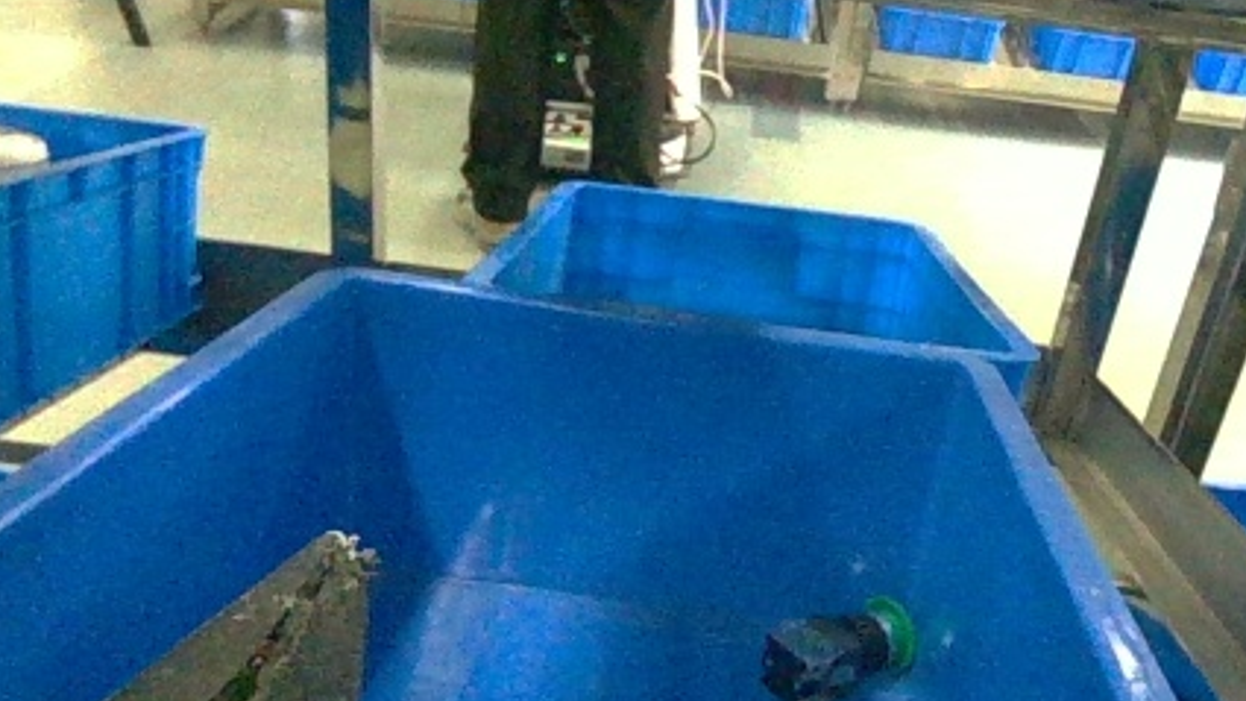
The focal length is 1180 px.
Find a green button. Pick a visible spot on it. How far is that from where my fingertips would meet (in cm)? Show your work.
Where the fingertips would meet: pixel (851, 576), depth ≈ 10.1 cm
Green button: pixel (839, 652), depth ≈ 58.2 cm
Forward = object depth − fingertip depth = 58.2 − 10.1 = 48.1 cm
Right of the fingertips ≈ 3.7 cm
Down from the fingertips ≈ 14.7 cm
Distance = √(forward² + right² + down²) = √(48.1² + 3.7² + 14.7²) = 50.4 cm
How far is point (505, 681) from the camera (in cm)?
57.7
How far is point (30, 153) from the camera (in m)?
0.954
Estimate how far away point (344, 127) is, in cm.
98.9
